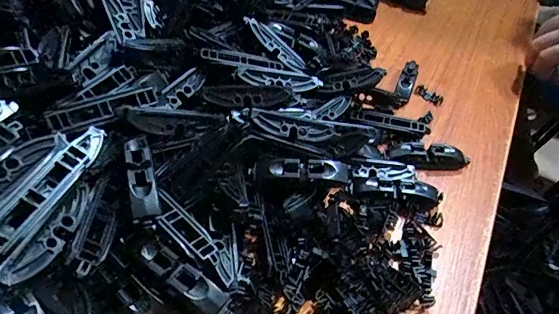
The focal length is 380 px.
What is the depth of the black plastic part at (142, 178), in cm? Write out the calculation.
Endpoints: (134, 138), (148, 219)
True size ≈ 5.4 cm
Size in the image = sqrt((148 - 134)^2 + (219 - 138)^2) = 82 px
Depth = focal length * true size / size in the image = 380 * 5.4 / 82 = 25.0 cm
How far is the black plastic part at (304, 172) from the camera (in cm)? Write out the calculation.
Endpoints: (268, 165), (349, 173)
True size ≈ 6.3 cm
Size in the image = sqrt((349 - 268)^2 + (173 - 165)^2) = 81 px
Depth = focal length * true size / size in the image = 380 * 6.3 / 81 = 29.6 cm
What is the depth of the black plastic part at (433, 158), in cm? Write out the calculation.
Endpoints: (387, 155), (469, 159)
True size ≈ 7.8 cm
Size in the image = sqrt((469 - 387)^2 + (159 - 155)^2) = 82 px
Depth = focal length * true size / size in the image = 380 * 7.8 / 82 = 36.1 cm
